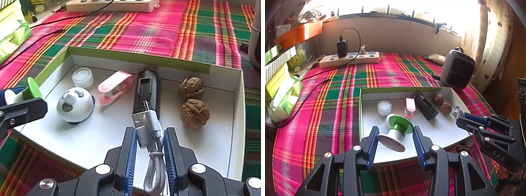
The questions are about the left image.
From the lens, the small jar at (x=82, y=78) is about 23 centimetres away.
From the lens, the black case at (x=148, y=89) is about 20 centimetres away.
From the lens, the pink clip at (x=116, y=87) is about 21 centimetres away.
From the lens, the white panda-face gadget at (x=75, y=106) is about 19 centimetres away.
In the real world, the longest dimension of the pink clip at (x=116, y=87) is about 5 centimetres.
